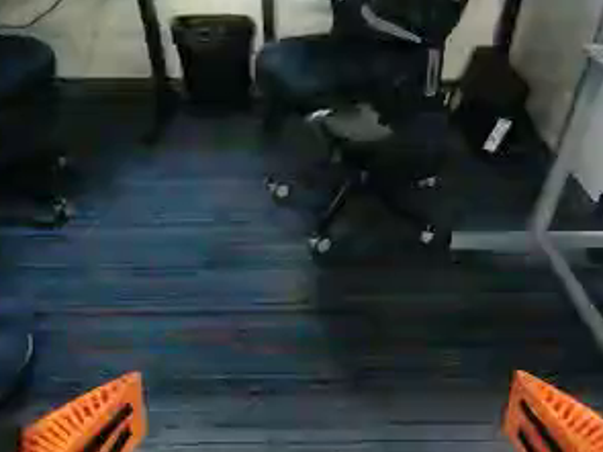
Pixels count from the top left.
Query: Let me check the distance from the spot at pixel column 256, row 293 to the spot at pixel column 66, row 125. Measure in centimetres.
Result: 151.6
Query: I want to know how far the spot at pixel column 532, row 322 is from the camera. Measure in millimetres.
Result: 1348
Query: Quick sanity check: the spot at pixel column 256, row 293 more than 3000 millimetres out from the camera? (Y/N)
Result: N
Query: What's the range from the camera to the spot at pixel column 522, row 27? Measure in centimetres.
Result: 234.8
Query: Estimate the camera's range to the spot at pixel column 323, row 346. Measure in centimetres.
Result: 128.9
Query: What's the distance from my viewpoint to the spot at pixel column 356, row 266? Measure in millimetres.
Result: 1555
